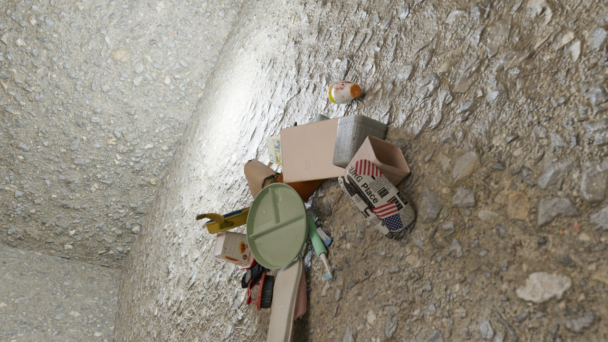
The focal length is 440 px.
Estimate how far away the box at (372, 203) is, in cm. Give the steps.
Edge pixels: (350, 163), (406, 230)
Actual size parallel to the image plane: about 17.2 cm
Size in the image = sqrt((406 - 350)^2 + (230 - 163)^2) = 87 px
Distance from the camera = focal length * actual size / size in the image = 440 * 17.2 / 87 = 87.0 cm
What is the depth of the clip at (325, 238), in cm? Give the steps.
Edge pixels: (317, 227), (328, 246)
Actual size parallel to the image plane: about 5.4 cm
Size in the image = sqrt((328 - 317)^2 + (246 - 227)^2) = 22 px
Distance from the camera = focal length * actual size / size in the image = 440 * 5.4 / 22 = 108.0 cm
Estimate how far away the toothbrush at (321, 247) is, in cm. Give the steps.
Edge pixels: (307, 214), (332, 278)
Actual size parallel to the image plane: about 16.8 cm
Size in the image = sqrt((332 - 307)^2 + (278 - 214)^2) = 69 px
Distance from the camera = focal length * actual size / size in the image = 440 * 16.8 / 69 = 107.1 cm
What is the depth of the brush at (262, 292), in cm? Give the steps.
Edge pixels: (262, 273), (262, 308)
Actual size parallel to the image plane: about 9.4 cm
Size in the image = 308 - 273 = 35 px
Distance from the camera = focal length * actual size / size in the image = 440 * 9.4 / 35 = 118.2 cm
